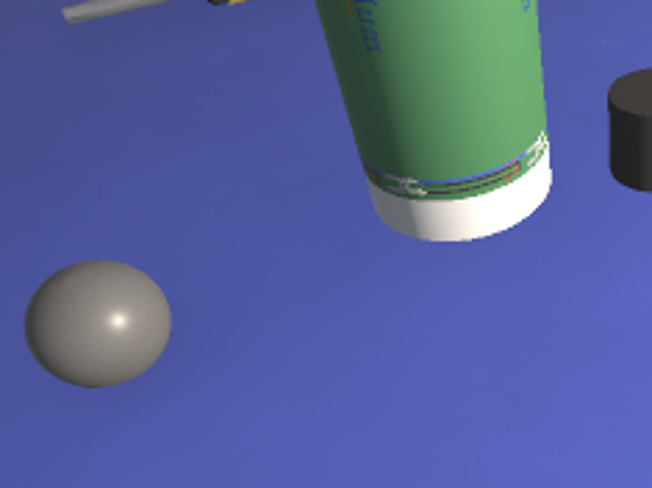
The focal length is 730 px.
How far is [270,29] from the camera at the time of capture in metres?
0.38

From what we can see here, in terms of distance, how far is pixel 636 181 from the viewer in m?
0.21

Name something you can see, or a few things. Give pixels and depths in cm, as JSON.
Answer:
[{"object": "ball", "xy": [98, 323], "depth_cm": 18.8}]

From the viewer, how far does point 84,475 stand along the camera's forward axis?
18.7 centimetres

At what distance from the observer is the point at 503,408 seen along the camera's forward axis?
0.16m

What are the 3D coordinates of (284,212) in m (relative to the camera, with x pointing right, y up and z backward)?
(-0.011, 0.010, -0.250)

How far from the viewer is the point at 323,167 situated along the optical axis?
0.872 feet

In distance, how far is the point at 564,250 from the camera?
199 millimetres

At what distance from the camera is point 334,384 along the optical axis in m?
0.19

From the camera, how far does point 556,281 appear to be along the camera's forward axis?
191mm
